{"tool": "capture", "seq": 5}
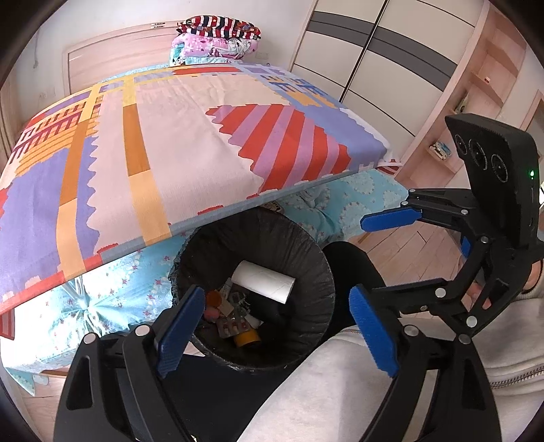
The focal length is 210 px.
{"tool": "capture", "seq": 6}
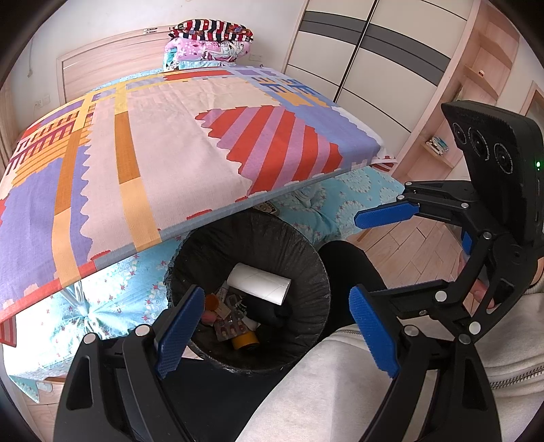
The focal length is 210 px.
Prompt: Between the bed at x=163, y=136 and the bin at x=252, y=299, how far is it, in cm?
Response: about 28.2 cm

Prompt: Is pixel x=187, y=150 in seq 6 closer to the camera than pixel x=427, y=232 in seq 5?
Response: yep

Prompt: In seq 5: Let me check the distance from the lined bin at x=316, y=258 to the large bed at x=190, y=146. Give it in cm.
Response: about 24.5 cm

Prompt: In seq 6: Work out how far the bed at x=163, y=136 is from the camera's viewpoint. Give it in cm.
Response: about 21.9 cm

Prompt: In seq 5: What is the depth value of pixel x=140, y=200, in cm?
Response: about 15.6 cm

